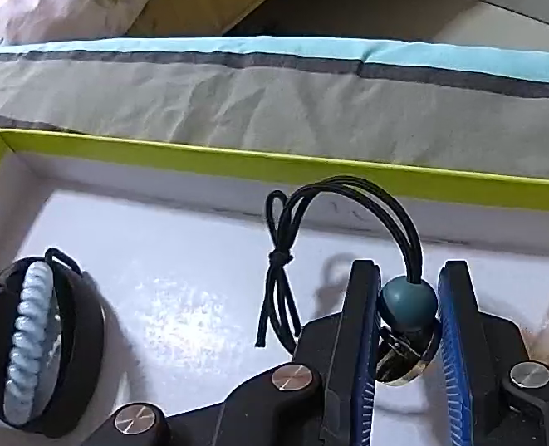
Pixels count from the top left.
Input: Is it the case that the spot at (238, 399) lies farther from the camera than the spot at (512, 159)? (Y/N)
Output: N.
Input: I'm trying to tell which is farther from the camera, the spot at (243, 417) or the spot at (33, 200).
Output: The spot at (33, 200).
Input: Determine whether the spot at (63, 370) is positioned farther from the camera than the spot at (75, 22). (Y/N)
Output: N.
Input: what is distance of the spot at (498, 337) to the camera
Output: Roughly 8.8 centimetres.
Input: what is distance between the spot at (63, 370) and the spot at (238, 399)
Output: Roughly 9.9 centimetres.
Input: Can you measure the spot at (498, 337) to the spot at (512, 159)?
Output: Roughly 9.0 centimetres.
